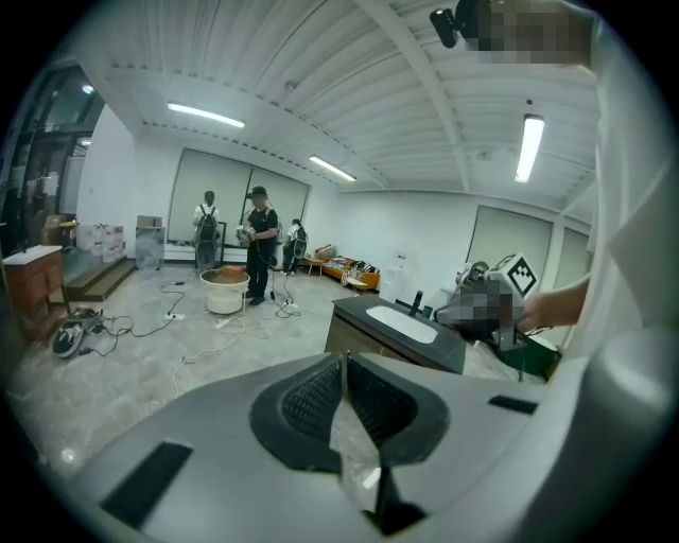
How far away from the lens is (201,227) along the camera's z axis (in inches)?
81.50

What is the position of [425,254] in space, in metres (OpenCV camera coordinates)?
(1.775, -0.374, 3.294)

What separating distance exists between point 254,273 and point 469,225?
156.44 inches

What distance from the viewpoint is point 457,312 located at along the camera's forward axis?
221 mm

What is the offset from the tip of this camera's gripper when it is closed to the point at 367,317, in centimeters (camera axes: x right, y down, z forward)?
(12.3, 22.3, 80.5)

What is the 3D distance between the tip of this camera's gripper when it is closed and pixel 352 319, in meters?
0.84

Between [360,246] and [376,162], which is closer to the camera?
[376,162]

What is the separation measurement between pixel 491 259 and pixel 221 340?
429.4cm

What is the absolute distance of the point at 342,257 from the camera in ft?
15.82

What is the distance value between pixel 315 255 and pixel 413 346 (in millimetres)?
4158

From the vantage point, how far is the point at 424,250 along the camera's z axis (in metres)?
3.31

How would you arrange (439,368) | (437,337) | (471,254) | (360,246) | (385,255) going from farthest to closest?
(360,246) > (385,255) > (471,254) > (437,337) > (439,368)

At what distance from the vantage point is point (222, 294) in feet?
5.10

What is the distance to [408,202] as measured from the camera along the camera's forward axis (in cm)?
349.9

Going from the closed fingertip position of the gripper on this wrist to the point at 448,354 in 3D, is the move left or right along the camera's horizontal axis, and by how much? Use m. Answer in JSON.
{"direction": "right", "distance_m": 0.496}

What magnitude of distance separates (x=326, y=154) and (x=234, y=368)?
3887mm

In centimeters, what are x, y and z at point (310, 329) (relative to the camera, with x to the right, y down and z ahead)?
(-44.1, 73.8, 191.9)

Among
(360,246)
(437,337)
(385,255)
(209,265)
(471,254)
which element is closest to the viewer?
(437,337)

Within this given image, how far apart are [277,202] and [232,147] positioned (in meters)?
1.79

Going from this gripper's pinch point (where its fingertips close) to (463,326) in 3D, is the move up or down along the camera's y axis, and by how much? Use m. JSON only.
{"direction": "down", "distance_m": 0.036}

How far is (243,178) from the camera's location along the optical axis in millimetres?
3263

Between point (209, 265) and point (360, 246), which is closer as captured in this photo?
point (209, 265)

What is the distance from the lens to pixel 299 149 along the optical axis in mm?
2903

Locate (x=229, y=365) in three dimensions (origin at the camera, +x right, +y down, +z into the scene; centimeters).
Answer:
(-96.1, 78.7, 104.2)

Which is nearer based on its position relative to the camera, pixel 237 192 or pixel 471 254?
pixel 471 254

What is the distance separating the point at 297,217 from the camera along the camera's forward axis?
14.963 feet

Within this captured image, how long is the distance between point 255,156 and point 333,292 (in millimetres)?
3835
